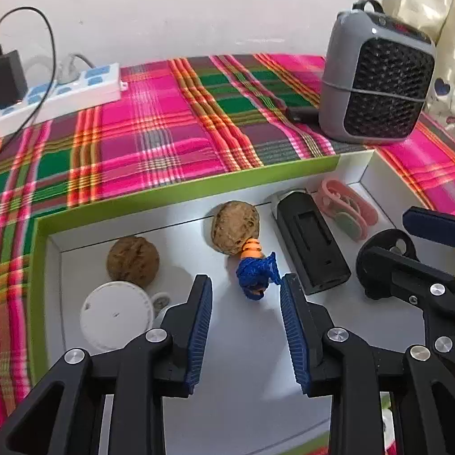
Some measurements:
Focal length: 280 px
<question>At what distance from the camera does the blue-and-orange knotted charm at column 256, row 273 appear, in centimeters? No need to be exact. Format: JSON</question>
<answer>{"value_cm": 14}</answer>
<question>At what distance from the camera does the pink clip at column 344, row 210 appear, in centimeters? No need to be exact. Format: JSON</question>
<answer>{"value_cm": 18}</answer>
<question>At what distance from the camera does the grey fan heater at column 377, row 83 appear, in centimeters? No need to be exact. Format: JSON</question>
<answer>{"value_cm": 20}</answer>
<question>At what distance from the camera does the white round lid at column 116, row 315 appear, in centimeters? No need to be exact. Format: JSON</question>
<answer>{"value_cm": 10}</answer>
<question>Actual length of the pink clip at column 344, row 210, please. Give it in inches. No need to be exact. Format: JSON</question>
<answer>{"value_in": 2}</answer>
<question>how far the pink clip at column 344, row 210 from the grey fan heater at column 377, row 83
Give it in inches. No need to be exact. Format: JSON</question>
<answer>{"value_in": 5}</answer>
